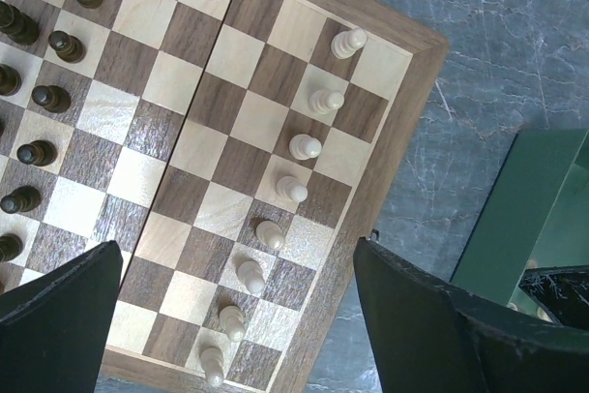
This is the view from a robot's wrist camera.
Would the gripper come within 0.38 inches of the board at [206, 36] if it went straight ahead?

no

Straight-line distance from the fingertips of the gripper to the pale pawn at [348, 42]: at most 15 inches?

yes

